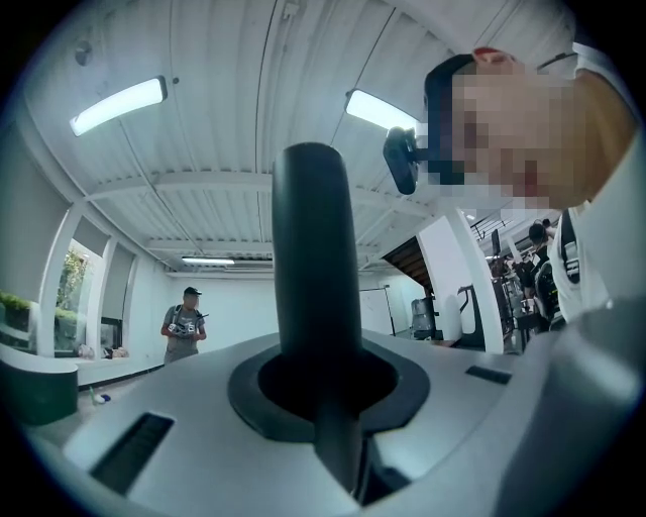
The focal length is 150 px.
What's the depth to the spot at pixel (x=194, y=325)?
~1.52m.
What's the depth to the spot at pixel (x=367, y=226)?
~2.90m.
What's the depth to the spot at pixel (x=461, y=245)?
~1.80m.
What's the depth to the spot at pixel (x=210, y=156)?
~1.18m.
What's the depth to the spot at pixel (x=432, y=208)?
~2.27m.
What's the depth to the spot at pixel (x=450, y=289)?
~2.38m.
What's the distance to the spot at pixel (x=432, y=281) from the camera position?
~2.51m.
